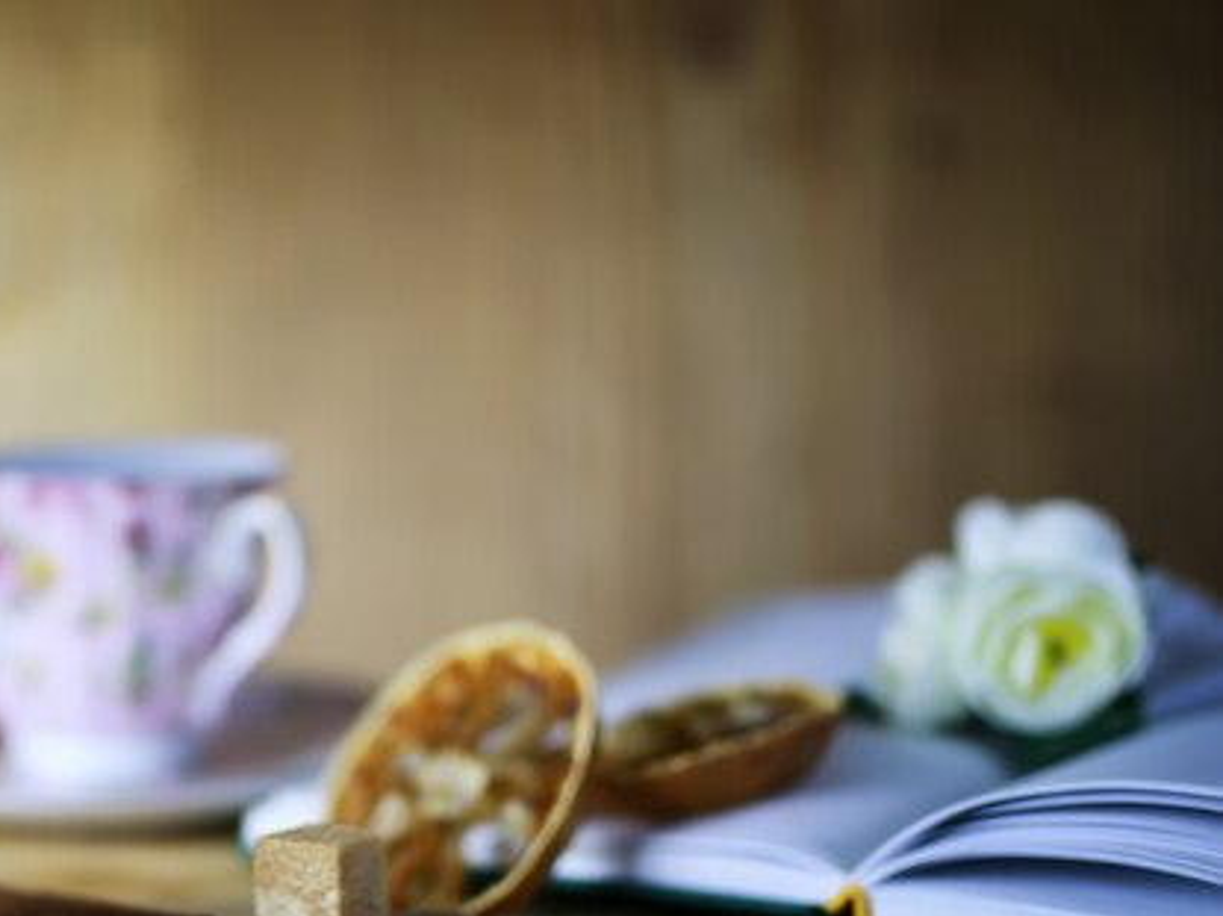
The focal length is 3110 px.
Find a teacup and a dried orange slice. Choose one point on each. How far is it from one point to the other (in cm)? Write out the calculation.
Teacup: at (119, 596), depth ≈ 74.9 cm
Dried orange slice: at (472, 761), depth ≈ 66.8 cm
Offset across the image ≈ 8.8 cm
Depth offset = 74.9 - 66.8 = 8.1 cm
Total distance = sqrt(offset across the image^2 + depth offset^2) = sqrt(8.8^2 + 8.1^2) = 12.0 cm
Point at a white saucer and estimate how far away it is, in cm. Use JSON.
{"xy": [195, 796], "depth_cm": 72.5}
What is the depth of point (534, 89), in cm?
94.3
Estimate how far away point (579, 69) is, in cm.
94.1
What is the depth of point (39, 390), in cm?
95.0
